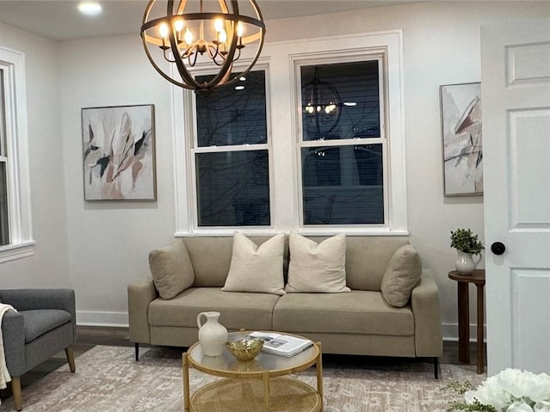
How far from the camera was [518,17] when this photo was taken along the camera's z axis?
4095 millimetres

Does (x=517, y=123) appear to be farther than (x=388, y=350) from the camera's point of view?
No

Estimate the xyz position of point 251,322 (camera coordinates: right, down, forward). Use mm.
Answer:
(-164, 820, 3812)

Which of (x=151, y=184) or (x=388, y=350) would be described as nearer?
(x=388, y=350)

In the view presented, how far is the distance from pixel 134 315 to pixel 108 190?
1433mm

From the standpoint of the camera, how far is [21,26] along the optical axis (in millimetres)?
4479

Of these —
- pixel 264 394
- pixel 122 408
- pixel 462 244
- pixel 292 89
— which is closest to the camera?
pixel 264 394

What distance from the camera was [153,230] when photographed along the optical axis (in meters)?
4.90

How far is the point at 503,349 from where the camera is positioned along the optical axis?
2978mm

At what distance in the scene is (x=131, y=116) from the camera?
191 inches

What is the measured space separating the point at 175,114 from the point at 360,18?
1.77 meters

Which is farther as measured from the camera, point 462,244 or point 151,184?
point 151,184

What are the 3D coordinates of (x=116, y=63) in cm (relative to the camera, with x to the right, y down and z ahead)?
(-143, -129, 489)

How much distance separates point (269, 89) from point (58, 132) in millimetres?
2032

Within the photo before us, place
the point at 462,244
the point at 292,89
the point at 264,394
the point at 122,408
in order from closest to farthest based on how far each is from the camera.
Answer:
the point at 264,394 < the point at 122,408 < the point at 462,244 < the point at 292,89

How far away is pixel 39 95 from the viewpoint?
477 centimetres

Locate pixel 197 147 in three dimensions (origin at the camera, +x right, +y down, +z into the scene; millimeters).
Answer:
(-697, -526, 4859)

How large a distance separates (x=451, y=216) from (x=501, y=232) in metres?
1.40

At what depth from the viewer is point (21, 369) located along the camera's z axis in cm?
320

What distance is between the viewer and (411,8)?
4.28m

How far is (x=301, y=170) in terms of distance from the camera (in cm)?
465

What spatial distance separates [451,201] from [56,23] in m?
3.54

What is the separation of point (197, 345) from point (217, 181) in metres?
1.99
